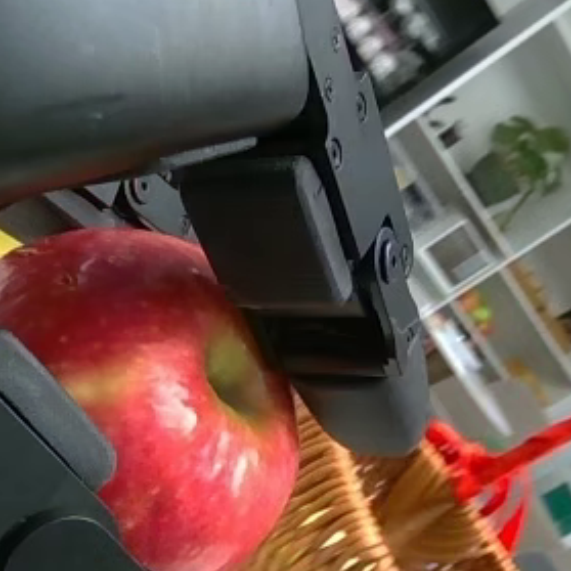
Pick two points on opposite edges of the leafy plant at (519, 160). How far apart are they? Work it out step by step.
Actual span ≈ 48.0 cm
Edges: (479, 193), (561, 128)
Span in pixels = sqrt((561 - 479)^2 + (193 - 128)^2) = 105 px
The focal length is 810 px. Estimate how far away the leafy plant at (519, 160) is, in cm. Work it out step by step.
Depth = focal length * actual span / span in pixels = 810 * 48.0 / 105 = 370.3 cm
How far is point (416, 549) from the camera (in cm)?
38.3
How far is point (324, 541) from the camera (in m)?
0.24
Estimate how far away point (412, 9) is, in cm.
338.7
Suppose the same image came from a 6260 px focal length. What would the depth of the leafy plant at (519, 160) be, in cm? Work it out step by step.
Depth = focal length * actual span / span in pixels = 6260 * 48.0 / 105 = 2861.7 cm
